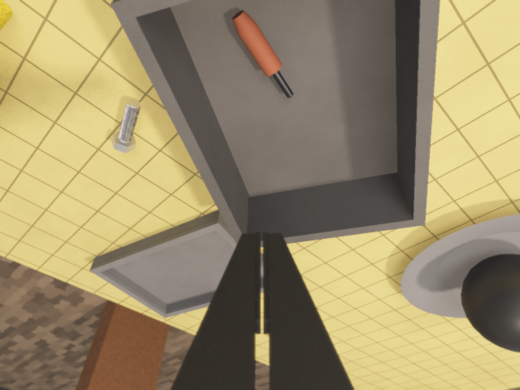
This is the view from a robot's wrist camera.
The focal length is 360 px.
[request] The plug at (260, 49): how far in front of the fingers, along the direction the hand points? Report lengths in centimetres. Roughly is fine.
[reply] 10 centimetres
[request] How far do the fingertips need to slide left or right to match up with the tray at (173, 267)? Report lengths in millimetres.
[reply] 79 millimetres to the left
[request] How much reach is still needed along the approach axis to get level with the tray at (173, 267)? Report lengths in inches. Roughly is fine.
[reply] 5 inches
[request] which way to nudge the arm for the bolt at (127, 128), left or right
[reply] left
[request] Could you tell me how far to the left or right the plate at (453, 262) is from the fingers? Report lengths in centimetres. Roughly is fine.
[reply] 16 centimetres to the right
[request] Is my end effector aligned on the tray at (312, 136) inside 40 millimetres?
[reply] no
